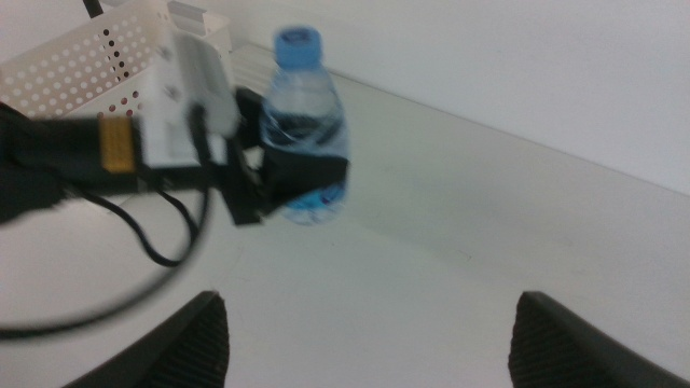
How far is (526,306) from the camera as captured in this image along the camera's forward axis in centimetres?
10.9

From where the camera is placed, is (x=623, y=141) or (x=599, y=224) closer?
(x=599, y=224)

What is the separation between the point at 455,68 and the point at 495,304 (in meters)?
0.322

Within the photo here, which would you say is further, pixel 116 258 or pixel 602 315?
pixel 116 258

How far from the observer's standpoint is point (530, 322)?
0.107 m

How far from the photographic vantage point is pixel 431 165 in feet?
2.020

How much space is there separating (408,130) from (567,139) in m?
0.200

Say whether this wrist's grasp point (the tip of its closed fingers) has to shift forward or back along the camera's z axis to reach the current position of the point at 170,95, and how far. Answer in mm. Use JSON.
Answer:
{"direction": "forward", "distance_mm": 167}

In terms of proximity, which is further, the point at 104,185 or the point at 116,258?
the point at 116,258

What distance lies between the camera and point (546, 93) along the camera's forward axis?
585mm

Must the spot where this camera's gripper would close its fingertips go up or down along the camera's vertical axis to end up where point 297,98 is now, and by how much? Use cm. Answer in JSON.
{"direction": "up", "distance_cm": 9.5}

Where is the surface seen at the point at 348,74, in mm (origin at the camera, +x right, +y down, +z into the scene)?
(6, -188, 775)

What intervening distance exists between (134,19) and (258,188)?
0.500 m

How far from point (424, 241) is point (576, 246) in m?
0.155

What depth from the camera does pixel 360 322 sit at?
1.530 feet

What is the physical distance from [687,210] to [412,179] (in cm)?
29.8

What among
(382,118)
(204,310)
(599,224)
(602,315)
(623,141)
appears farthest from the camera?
(382,118)

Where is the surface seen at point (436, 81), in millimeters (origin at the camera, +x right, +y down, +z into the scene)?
(126, -154, 675)

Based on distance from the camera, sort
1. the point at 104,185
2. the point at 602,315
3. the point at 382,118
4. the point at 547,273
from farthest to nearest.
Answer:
1. the point at 382,118
2. the point at 547,273
3. the point at 602,315
4. the point at 104,185

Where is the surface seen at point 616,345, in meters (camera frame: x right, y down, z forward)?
(0.049, 0.028, 0.089)

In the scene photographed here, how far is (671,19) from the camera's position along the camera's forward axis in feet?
1.506

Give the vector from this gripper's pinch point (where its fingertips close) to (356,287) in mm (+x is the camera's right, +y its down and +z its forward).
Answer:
(5, 64, 377)

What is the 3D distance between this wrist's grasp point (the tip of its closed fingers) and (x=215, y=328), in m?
0.037

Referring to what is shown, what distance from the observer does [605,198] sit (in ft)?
1.809

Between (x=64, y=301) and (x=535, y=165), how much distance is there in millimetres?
552

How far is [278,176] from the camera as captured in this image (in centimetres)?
32.9

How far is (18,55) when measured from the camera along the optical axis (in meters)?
0.592
